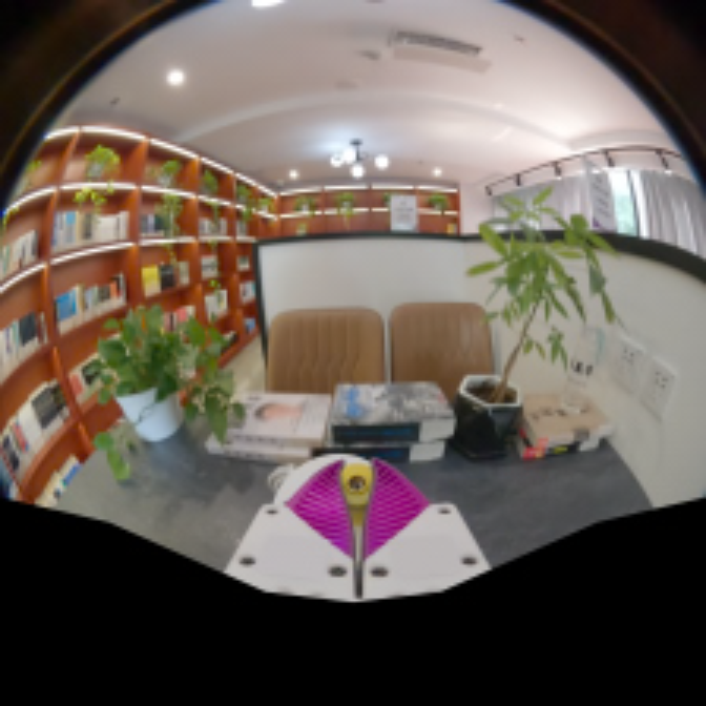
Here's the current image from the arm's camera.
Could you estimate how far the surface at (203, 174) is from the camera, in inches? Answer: About 85.0 in from the camera.
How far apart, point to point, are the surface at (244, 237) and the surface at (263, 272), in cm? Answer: Straight line: 234.4 cm.
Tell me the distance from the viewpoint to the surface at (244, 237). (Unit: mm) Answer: The surface at (244, 237) sits about 3317 mm away.
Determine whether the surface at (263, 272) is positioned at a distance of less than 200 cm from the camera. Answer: Yes.
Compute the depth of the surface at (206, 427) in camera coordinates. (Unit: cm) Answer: 55.4 cm, roughly.
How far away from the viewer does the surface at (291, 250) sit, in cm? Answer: Looks like 142.9 cm.
